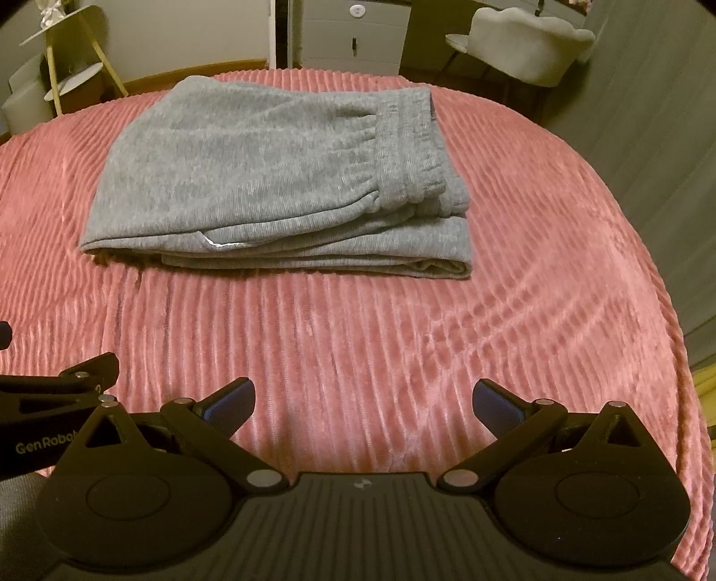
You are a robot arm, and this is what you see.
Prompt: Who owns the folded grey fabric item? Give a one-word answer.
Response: Unknown

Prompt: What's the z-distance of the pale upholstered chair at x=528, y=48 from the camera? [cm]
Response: 76.8 centimetres.

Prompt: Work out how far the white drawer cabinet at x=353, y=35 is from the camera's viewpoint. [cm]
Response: 97.7 centimetres.

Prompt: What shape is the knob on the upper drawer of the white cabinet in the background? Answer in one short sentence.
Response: The knob is round.

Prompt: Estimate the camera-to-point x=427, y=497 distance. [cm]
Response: 5.3 centimetres.

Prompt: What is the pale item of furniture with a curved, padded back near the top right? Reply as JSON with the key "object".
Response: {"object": "chair"}

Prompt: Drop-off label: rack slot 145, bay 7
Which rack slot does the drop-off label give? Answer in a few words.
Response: Rack slot 145

